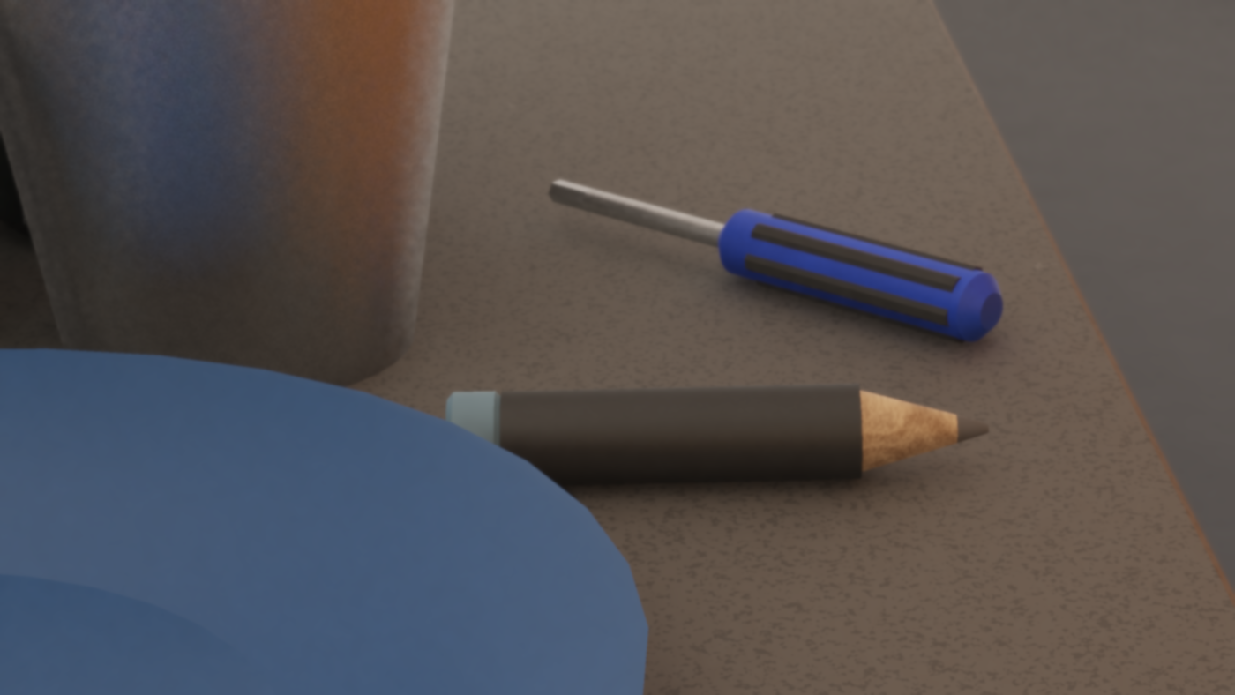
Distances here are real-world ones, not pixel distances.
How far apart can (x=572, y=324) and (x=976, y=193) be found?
0.357ft

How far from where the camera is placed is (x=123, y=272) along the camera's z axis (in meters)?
0.52

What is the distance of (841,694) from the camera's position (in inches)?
16.84

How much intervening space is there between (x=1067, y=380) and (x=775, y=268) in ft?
0.22

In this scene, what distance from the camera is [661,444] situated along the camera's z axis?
0.49 meters

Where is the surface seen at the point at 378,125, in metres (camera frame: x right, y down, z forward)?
(-0.041, -0.038, 0.521)

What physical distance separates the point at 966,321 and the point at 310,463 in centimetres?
13.6

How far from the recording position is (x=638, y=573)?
46.6 centimetres

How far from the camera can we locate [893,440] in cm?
49.1

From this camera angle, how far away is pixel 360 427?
472 millimetres

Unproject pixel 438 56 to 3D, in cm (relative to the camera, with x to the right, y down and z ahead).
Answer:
(-3.1, -5.1, 53.2)

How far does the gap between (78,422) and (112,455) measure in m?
0.01

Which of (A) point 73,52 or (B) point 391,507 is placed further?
(A) point 73,52

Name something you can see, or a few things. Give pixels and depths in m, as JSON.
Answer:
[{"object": "screwdriver", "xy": [825, 265], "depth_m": 0.565}]

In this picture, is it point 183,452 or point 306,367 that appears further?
point 306,367

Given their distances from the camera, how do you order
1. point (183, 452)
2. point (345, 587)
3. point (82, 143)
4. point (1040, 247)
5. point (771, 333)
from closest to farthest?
point (345, 587)
point (183, 452)
point (82, 143)
point (771, 333)
point (1040, 247)

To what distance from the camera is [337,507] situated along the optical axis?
0.46m

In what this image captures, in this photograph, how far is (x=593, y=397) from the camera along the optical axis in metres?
0.49
